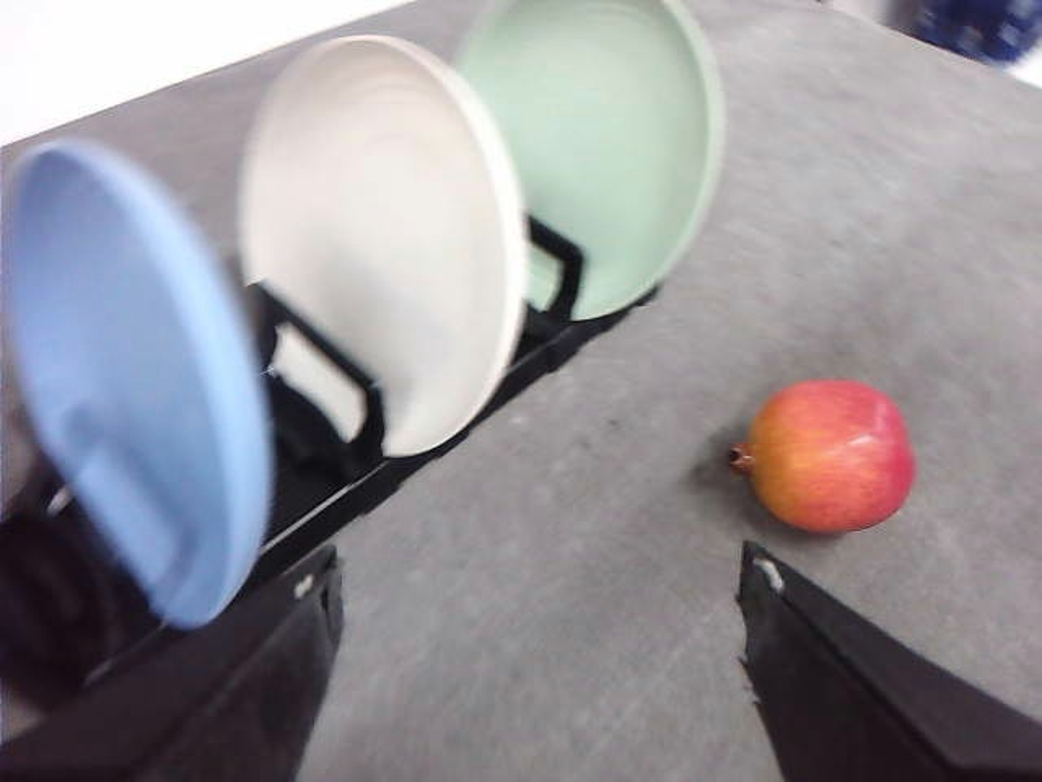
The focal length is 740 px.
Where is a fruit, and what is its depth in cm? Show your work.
Location: (826, 456)
Edge pixels: (772, 397), (889, 514)
Apparent size = sqrt((889 - 772)**2 + (514 - 397)**2) = 165 px
True size ~ 7.9 cm
Depth = focal length * true size / apparent size = 740 * 7.9 / 165 = 35.4 cm
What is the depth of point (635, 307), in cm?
50.7
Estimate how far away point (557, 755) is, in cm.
32.2
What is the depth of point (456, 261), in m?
0.365
